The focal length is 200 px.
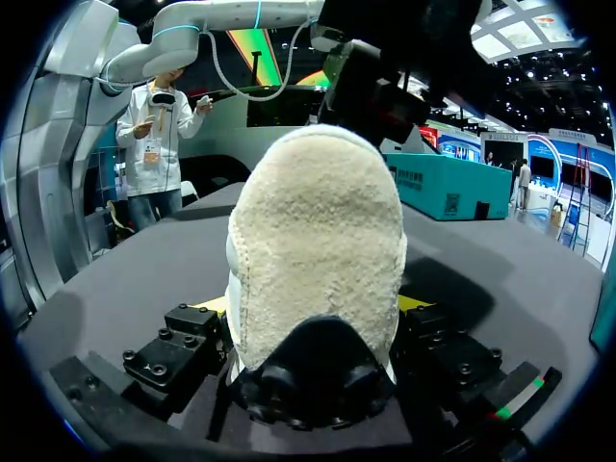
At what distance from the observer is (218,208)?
47.2 centimetres

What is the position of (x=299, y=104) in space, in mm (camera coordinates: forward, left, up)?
(2315, 131, 1520)

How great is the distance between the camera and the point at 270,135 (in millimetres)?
2393

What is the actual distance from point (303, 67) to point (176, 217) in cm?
472.1

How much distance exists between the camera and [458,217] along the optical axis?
1.228 feet

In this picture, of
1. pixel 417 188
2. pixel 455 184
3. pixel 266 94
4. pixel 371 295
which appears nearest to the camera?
pixel 371 295

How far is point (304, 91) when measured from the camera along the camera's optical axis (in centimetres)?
226.5

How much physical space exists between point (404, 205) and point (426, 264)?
0.332 m

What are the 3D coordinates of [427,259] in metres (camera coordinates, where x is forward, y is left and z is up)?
(0.228, -0.151, -0.048)

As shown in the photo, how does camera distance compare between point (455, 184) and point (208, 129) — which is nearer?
point (455, 184)

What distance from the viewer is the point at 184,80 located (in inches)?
124.20

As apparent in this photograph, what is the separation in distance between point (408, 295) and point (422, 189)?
357 mm

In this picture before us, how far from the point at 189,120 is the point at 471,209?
138.0 cm

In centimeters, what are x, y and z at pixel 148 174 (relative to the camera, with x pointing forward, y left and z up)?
(79.9, 84.3, 24.9)

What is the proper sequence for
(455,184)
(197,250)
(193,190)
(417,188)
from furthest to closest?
(193,190) > (417,188) > (455,184) > (197,250)

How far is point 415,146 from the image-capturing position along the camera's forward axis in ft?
2.468

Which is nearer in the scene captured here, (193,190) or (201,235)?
(201,235)

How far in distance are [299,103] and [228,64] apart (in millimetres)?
3150

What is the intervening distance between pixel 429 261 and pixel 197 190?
9.238 feet

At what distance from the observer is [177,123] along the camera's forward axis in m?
0.930

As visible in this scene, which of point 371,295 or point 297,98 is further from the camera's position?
point 297,98

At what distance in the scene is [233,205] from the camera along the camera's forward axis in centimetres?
50.2

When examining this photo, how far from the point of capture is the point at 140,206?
79.7 centimetres
